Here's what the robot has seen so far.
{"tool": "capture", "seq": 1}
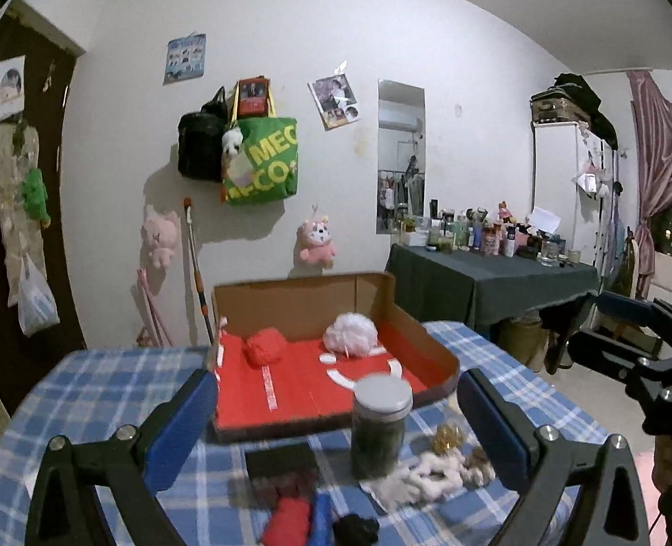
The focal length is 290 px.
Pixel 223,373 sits 419mm from the camera.
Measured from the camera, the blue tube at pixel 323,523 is 193mm away.
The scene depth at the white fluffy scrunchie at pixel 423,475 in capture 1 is 252mm.
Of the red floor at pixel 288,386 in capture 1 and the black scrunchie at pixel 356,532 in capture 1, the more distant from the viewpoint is the red floor.
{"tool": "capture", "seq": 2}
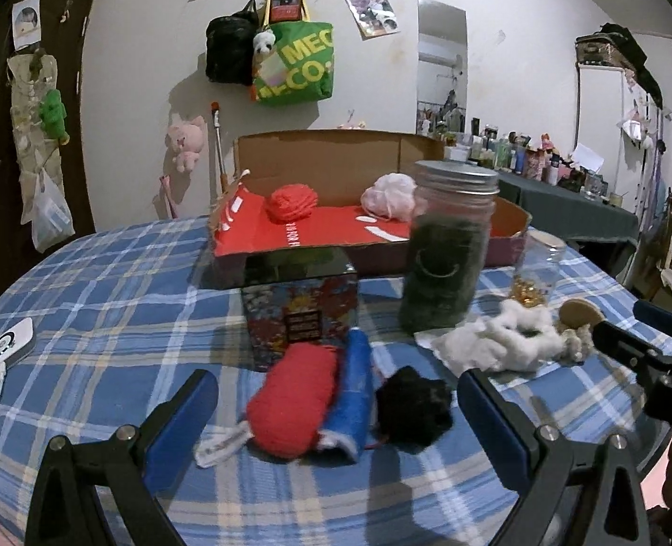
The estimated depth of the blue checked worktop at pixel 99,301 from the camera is 239mm.
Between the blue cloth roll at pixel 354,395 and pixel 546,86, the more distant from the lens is pixel 546,86.
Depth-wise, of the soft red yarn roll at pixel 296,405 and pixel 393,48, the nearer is the soft red yarn roll at pixel 296,405.
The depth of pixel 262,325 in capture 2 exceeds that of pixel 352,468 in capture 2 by 44mm.
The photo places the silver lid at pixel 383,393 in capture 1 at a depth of 256mm.
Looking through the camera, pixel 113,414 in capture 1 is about 319mm away.
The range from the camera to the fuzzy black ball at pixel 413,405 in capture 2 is 128mm.
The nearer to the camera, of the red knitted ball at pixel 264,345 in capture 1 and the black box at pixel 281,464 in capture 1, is the black box.
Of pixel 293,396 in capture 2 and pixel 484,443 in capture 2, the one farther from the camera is pixel 293,396 in capture 2.
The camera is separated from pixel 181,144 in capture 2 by 1061mm.
